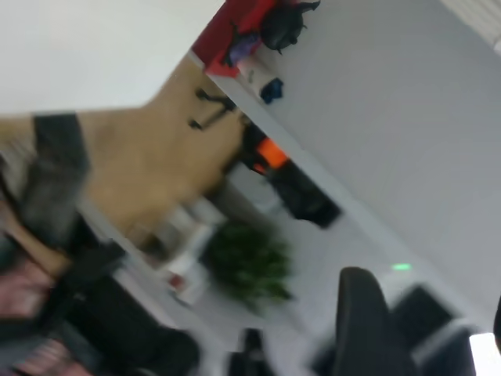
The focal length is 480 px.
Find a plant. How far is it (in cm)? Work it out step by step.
Location: (249, 262)
Opposite edges: (226, 223), (275, 301)
Apparent size = √((275 - 226)² + (301 - 223)²) = 92 px
Real size ≈ 85.1 cm
Distance from the camera = focal length · real size / apparent size = 480 · 85.1 / 92 = 444.0 cm
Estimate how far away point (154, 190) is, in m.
3.82
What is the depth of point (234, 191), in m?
4.40
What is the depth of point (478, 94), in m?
1.30
